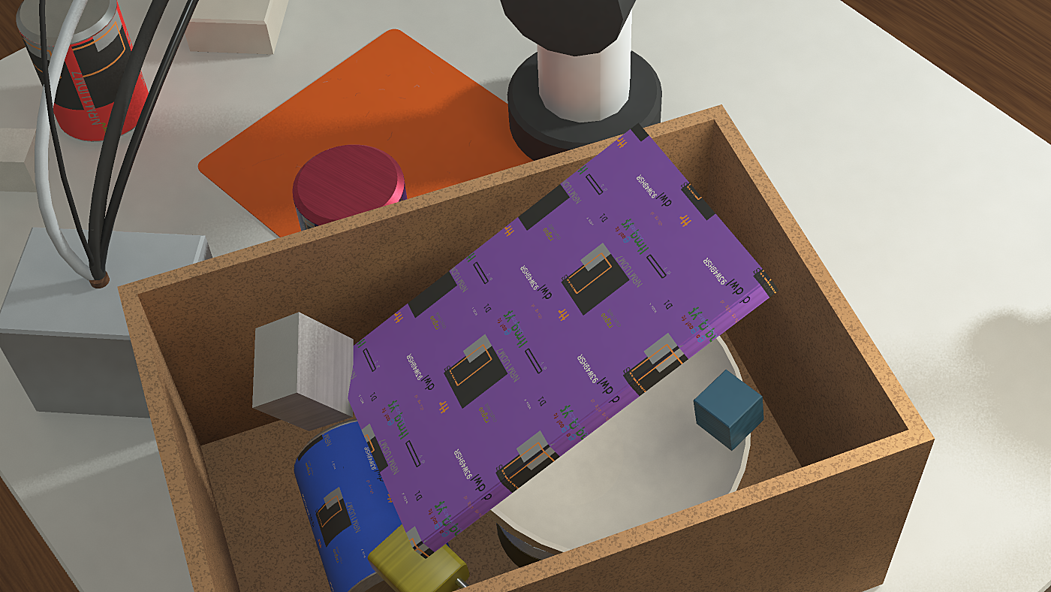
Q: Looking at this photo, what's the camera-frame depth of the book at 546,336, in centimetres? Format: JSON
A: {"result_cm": 77.0}
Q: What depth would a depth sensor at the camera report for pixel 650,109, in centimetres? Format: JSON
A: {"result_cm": 108.8}
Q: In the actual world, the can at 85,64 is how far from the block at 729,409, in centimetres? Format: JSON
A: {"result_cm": 55.6}
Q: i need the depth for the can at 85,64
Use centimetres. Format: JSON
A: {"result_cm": 107.2}
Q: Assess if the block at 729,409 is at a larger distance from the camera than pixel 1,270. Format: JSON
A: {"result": false}
